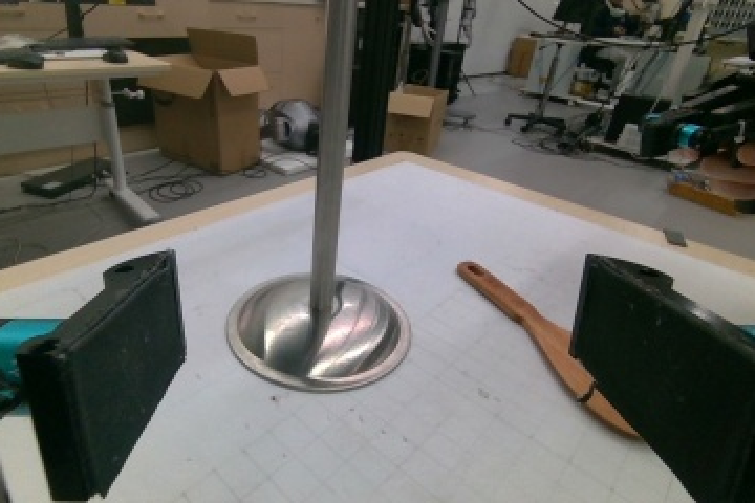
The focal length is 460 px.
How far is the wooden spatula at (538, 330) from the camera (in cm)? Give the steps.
Real size ≈ 20.5 cm
Edge pixels: (475, 262), (636, 435)
Size in the image = √((636 - 475)² + (435 - 262)²) = 236 px
Distance from the camera = focal length · real size / size in the image = 460 · 20.5 / 236 = 40.0 cm
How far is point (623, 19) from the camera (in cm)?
349.1
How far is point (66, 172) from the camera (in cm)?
215.0
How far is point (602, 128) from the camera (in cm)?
344.7
